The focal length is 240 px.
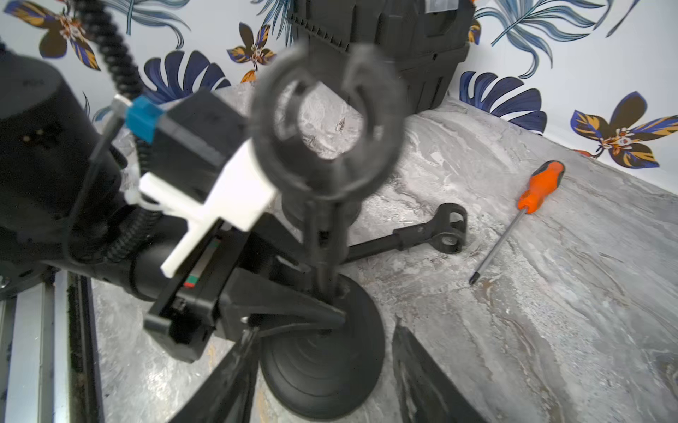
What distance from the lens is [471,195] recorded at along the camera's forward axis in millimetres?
356

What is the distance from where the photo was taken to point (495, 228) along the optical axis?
0.317m

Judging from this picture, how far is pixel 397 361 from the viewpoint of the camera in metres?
0.090

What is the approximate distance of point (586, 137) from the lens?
1.440 feet

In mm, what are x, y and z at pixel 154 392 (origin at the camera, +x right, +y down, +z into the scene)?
(-142, 142, 194)

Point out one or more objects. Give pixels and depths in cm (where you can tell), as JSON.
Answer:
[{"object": "screwdriver", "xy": [539, 186], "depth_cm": 33.4}, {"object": "stand", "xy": [322, 234]}]

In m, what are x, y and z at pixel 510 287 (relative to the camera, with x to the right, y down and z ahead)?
(0.200, 0.083, 0.261)

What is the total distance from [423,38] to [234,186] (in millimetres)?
437

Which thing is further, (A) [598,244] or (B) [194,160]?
(A) [598,244]

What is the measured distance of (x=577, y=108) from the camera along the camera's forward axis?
1.422ft

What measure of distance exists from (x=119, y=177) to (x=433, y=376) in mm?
178

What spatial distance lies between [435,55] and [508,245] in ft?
1.051

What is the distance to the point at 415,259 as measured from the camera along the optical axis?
0.281 metres

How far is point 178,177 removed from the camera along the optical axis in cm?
9.2

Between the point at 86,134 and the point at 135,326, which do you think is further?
the point at 135,326

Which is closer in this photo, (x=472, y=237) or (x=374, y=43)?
(x=472, y=237)

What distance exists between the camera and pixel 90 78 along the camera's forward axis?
465 mm

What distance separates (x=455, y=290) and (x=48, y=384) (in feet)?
1.230
